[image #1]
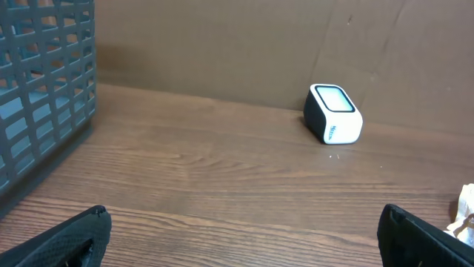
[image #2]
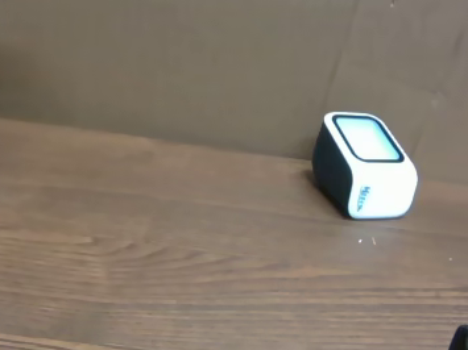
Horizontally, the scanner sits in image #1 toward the right.
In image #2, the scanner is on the right.
